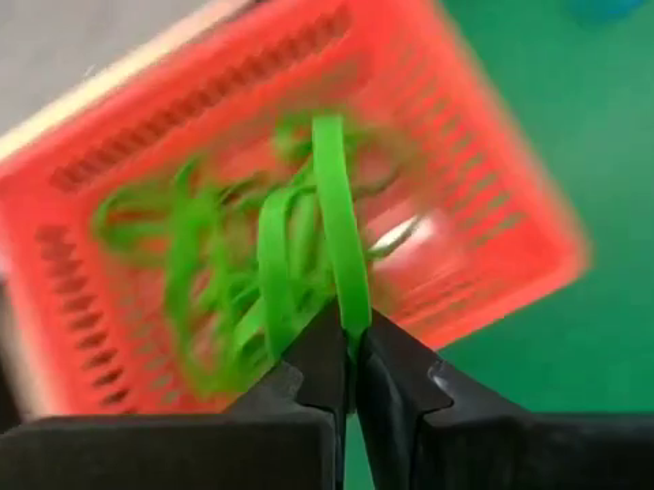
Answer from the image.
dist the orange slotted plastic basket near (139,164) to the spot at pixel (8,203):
1.8 inches.
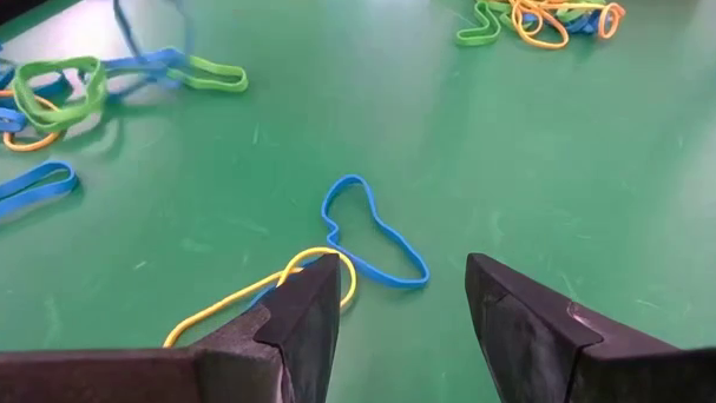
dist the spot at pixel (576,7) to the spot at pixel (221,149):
11.3 inches.
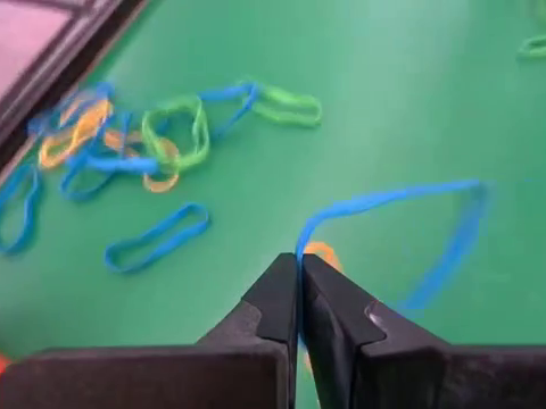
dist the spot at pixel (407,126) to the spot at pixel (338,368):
9.5 inches.
